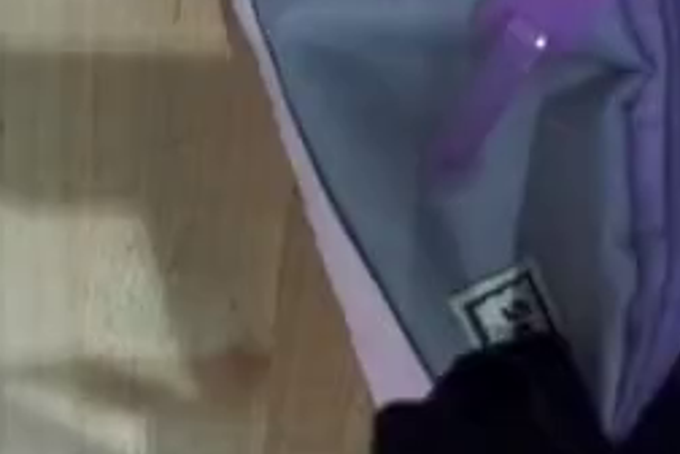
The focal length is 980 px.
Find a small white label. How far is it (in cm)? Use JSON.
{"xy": [503, 306], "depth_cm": 19.3}
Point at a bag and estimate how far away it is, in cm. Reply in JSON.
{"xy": [508, 6], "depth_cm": 17.8}
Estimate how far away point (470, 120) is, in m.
0.18
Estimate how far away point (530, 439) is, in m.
0.16
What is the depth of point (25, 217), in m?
0.23
